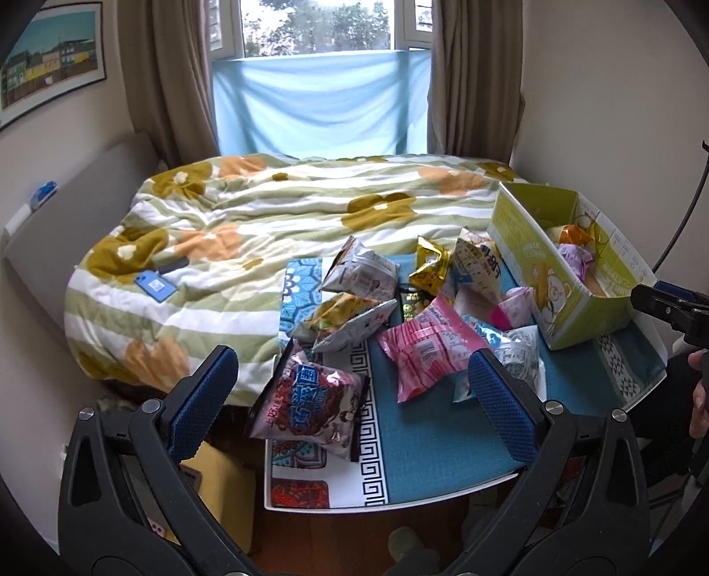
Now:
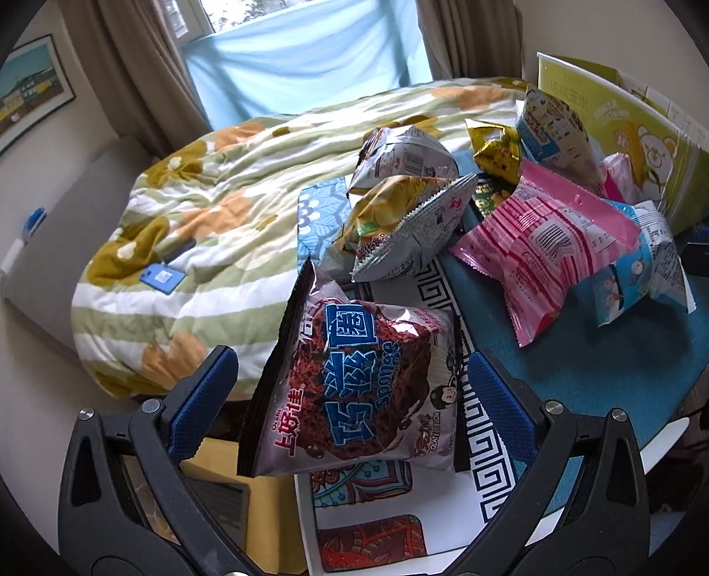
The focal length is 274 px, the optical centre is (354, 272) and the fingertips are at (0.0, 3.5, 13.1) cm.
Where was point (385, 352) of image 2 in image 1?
[320, 390]
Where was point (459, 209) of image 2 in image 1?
[381, 319]
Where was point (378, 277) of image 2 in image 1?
[326, 350]
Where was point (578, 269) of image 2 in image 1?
[443, 368]
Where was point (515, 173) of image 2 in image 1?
[438, 289]
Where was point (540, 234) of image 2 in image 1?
[419, 346]
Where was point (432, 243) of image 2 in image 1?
[360, 336]
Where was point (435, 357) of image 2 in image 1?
[345, 397]
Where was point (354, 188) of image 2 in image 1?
[325, 288]
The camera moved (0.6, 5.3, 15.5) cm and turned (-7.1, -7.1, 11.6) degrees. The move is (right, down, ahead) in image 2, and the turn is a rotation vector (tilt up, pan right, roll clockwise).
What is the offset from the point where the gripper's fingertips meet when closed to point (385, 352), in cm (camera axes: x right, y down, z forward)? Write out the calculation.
Same point in image 1: (320, 390)
Lens distortion: too large to triangulate
Depth by eye: about 12.5 cm
Right of the camera: about 1.5 cm
Down from the camera: about 3.8 cm
Offset = (right, down, depth) - fingertips = (1.5, 3.8, 12.5) - (0.0, 3.5, 13.1) = (1.5, 0.3, -0.6) cm
If I closed now, would that point be between the fingertips? yes
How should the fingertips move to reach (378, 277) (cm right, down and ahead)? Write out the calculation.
Same point in image 1: (326, 350)
Lens distortion: too large to triangulate
Depth by eye: about 17.7 cm
Right of the camera = (x - centre x) * depth / focal length = (378 - 354) * 17.7 / 274 = 1.6 cm
Down from the camera = (y - centre y) * depth / focal length = (277 - 272) * 17.7 / 274 = 0.3 cm
Offset = (right, down, depth) - fingertips = (1.6, 0.3, 17.7) - (0.0, 3.5, 13.1) = (1.6, -3.2, 4.6) cm
If I closed now, would that point be between the fingertips? no
